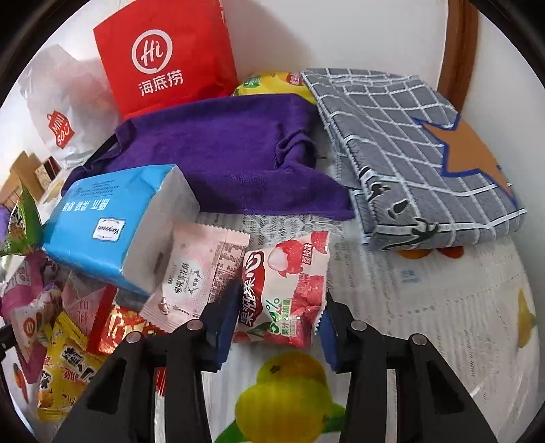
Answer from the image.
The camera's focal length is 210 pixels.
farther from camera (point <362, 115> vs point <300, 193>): Point <362, 115>
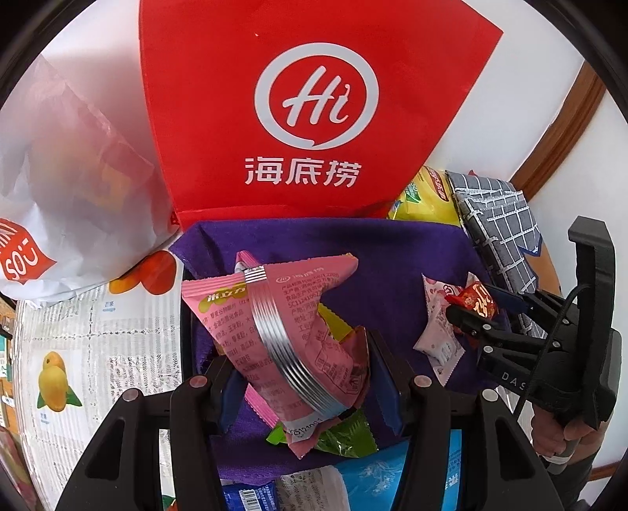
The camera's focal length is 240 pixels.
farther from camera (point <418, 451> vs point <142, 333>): Point <142, 333>
